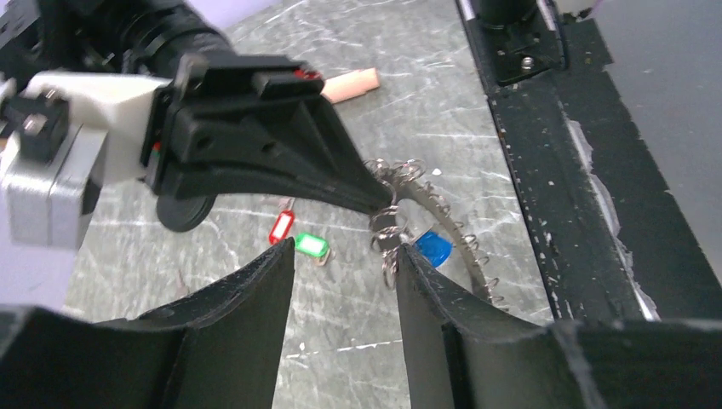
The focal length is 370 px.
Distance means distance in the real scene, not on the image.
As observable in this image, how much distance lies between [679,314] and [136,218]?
69.6 centimetres

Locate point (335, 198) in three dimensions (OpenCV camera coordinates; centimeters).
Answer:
(-1.4, -0.5, 21.6)

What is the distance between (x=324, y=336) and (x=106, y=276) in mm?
407

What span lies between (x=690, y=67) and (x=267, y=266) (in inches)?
17.32

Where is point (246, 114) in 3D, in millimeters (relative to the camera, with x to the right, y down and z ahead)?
(-57, -46, 183)

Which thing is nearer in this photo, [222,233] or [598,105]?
[598,105]

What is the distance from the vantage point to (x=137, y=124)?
164 mm

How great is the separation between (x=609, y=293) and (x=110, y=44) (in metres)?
0.404

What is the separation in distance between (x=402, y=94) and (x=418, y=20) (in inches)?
4.85

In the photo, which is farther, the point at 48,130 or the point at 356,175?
the point at 356,175

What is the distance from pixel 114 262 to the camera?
583mm

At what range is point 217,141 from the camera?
0.172 m

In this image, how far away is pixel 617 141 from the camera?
346mm

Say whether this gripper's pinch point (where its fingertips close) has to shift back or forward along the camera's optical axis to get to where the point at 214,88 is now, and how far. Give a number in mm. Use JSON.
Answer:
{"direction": "forward", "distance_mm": 25}

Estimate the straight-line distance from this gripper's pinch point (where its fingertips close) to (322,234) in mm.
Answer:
300

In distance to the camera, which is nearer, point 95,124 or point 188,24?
point 95,124

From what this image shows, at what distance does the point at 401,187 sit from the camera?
271 mm

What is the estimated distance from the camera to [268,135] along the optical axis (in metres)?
0.186

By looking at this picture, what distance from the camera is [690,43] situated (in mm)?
353

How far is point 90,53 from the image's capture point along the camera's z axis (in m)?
0.208

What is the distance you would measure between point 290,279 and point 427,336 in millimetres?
71

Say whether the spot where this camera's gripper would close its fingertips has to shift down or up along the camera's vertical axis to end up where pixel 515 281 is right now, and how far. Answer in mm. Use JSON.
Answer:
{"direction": "down", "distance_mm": 53}

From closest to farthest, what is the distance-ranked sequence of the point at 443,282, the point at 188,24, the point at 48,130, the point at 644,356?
the point at 644,356 < the point at 443,282 < the point at 48,130 < the point at 188,24

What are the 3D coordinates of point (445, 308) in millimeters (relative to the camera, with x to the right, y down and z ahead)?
(19, 23, 83)

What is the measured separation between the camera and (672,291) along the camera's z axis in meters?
0.291

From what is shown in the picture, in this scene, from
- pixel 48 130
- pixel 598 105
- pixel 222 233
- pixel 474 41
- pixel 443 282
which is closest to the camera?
pixel 443 282

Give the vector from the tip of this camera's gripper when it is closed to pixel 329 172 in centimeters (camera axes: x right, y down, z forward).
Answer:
(-1.1, -3.7, 5.9)
